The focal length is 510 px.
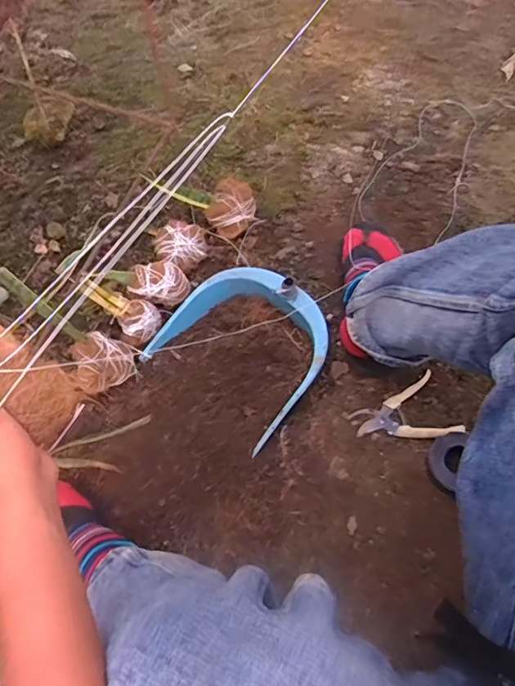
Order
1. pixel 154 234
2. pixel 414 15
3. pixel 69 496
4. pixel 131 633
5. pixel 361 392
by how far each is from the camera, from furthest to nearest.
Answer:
pixel 414 15 > pixel 154 234 > pixel 361 392 > pixel 69 496 > pixel 131 633

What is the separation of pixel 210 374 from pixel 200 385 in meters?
0.024

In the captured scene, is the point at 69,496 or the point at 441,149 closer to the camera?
the point at 69,496

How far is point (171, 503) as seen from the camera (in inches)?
29.00

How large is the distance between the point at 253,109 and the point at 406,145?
32.9cm

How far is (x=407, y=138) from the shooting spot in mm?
1030

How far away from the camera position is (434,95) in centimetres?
107.3

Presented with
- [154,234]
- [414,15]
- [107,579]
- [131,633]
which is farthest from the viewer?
[414,15]

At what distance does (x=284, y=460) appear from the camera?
0.754m

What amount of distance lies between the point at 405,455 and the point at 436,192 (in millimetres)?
520

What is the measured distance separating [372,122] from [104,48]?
0.636 meters

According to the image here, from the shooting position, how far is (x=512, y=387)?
0.427 meters

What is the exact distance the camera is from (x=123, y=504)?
73.5 cm

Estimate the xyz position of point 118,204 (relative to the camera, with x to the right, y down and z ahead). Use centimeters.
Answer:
(-26.3, -26.1, 95.8)

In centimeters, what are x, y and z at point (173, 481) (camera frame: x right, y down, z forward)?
(-12.4, 20.5, 75.2)

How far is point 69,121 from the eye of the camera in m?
1.033

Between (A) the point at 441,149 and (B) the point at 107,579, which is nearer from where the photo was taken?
(B) the point at 107,579

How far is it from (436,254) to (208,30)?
3.043ft

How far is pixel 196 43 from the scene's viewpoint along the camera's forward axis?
1161 millimetres

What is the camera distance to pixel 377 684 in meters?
0.262

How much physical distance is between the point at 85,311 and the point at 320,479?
0.481m

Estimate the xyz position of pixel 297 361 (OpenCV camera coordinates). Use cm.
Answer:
(6.0, 2.7, 75.6)

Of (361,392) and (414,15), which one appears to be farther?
(414,15)
